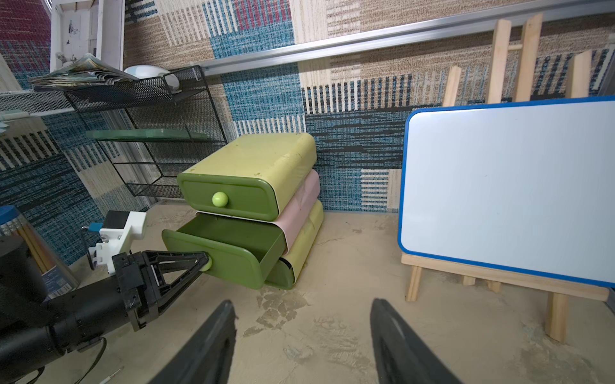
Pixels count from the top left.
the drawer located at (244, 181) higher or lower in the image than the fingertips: higher
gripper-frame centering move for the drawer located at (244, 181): 9.3 cm left, then 4.8 cm down
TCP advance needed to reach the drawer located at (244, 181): 23.7 cm
